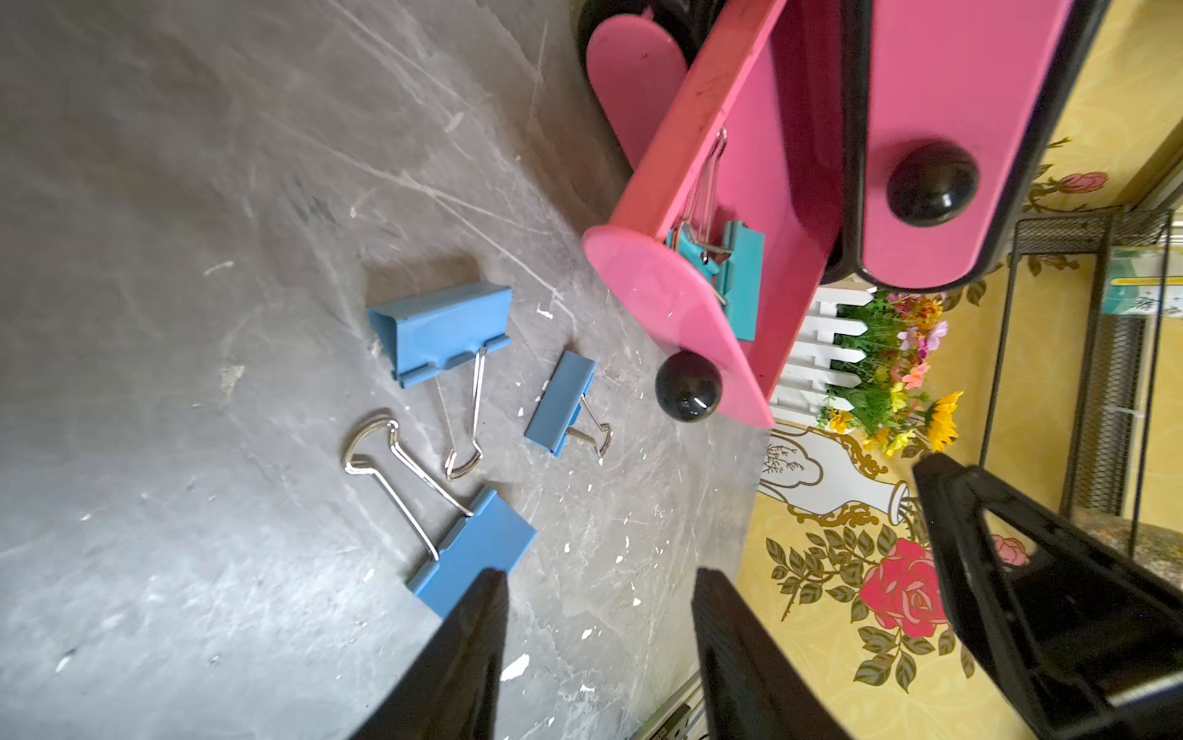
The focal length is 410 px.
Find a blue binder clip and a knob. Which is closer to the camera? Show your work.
Blue binder clip: at (552, 425), depth ~ 21.9 cm
Knob: at (934, 178), depth ~ 16.8 cm
Depths: 16.8 < 21.9
Closer to the camera: knob
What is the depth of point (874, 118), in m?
0.179
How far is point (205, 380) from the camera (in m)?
0.114
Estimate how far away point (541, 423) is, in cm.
22.0
